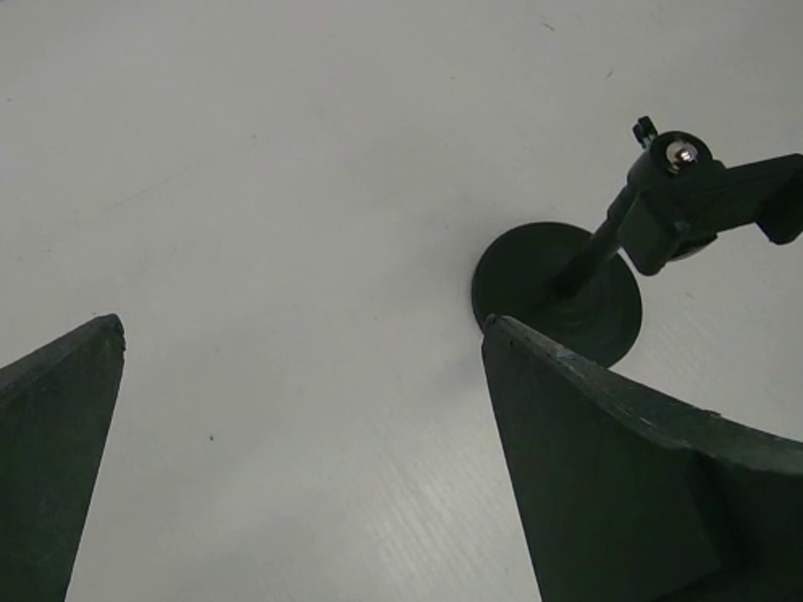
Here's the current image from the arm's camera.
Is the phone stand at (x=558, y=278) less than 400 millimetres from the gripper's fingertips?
yes

